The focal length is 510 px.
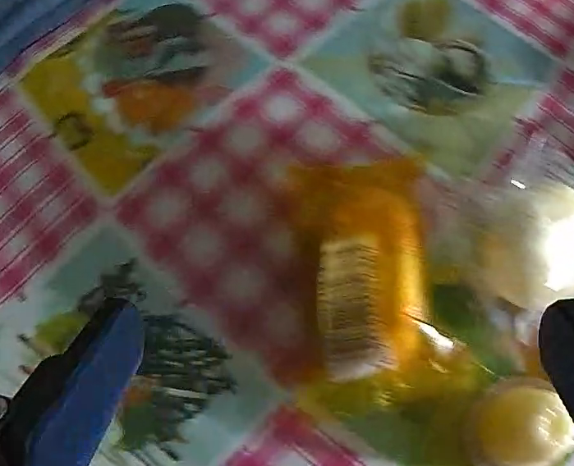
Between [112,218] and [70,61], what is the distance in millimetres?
113

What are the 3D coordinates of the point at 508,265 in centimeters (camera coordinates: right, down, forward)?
(8.6, 1.4, 18.4)

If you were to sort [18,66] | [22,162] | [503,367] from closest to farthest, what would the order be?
[503,367] < [22,162] < [18,66]

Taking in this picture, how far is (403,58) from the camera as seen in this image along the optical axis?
268mm

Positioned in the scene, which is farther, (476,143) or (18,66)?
(18,66)

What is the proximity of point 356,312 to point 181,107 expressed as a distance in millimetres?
149

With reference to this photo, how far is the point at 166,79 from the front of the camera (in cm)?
26.7

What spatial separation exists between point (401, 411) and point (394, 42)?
0.201 metres

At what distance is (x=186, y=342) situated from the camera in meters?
0.214

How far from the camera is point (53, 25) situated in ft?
0.943

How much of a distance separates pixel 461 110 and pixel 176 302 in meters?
0.177

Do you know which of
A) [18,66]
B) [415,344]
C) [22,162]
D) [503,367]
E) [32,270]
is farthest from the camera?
[18,66]

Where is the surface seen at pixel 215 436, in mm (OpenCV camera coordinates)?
(-31, 86, 199)

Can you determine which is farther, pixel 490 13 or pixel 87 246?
pixel 490 13

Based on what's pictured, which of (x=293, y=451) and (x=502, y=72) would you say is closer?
(x=293, y=451)

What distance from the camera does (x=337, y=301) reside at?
0.183 m

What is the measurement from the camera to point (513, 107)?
0.254 m

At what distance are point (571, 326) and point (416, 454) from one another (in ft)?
0.412

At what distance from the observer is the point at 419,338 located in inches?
7.33

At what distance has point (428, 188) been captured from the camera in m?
0.199

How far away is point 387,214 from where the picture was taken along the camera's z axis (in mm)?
192

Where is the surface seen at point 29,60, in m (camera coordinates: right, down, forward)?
(-0.166, -0.103, 0.276)

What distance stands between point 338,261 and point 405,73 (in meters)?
0.133
